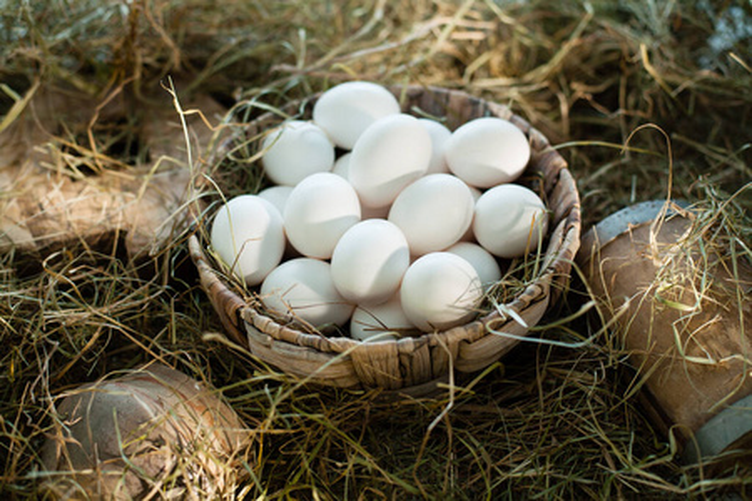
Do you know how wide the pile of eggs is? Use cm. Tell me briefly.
Roughly 18.4 centimeters.
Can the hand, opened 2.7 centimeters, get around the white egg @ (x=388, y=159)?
No
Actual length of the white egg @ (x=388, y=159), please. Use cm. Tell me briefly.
Around 5.6 centimeters long.
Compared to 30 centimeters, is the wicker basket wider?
No
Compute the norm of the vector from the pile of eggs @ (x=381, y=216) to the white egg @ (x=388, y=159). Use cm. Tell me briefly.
4.7 centimeters
